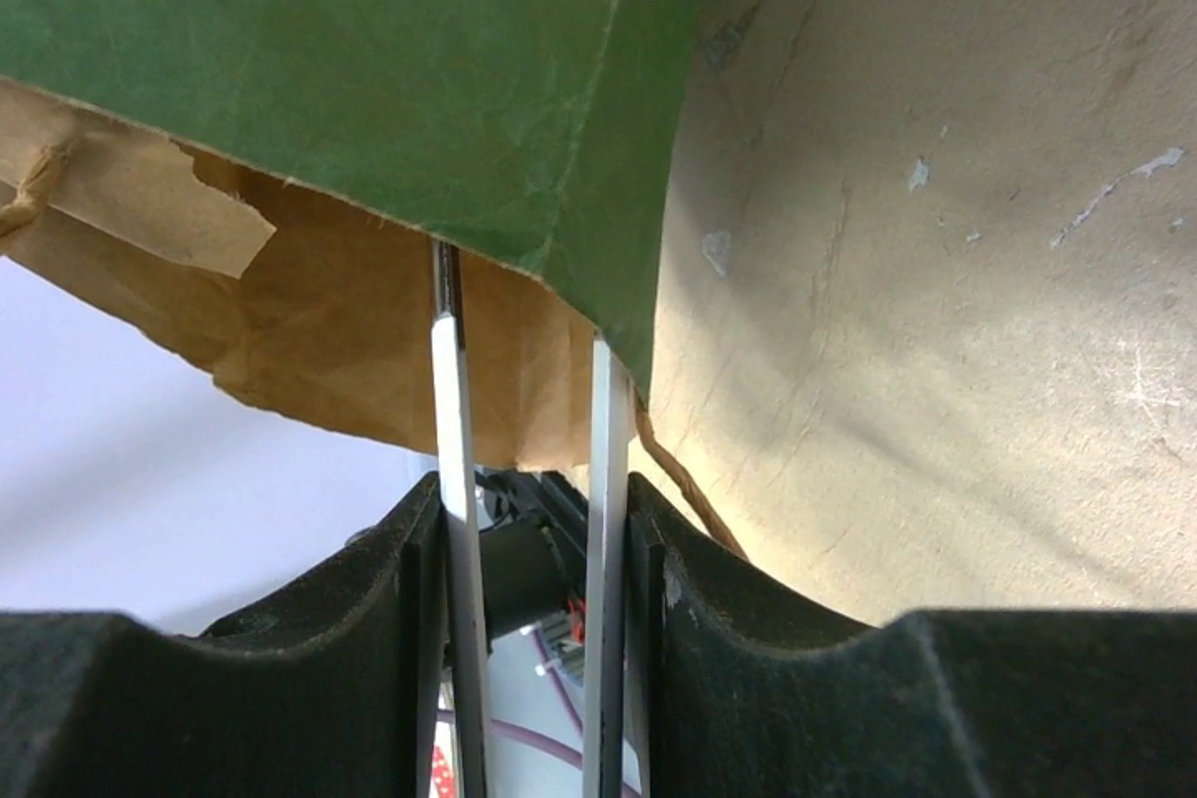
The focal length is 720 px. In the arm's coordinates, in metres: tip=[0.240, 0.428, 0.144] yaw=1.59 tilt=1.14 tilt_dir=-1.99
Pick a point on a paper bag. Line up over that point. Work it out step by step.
Paper bag: at (293, 315)
Going straight down, the gripper lands at: (945, 363)
Offset right in the picture ~ -0.066 m
Offset up in the picture ~ 0.022 m
Picture right, in the arm's axes = (cos(yaw), sin(yaw)) = (cos(1.59), sin(1.59)) = (-0.019, 1.000)
Picture up, in the arm's axes = (-sin(yaw), cos(yaw)) = (-1.000, -0.019)
Move = offset right * picture right + offset up * picture up = -0.066 * (-0.019, 1.000) + 0.022 * (-1.000, -0.019) = (-0.021, -0.066) m
Goal = tip + move = (0.240, 0.428) + (-0.021, -0.066) = (0.219, 0.362) m
Distance to move = sqrt((-0.021)**2 + (-0.066)**2) = 0.069 m
Lined up before the move (within 0.02 m)? 0.069 >= 0.02, so no
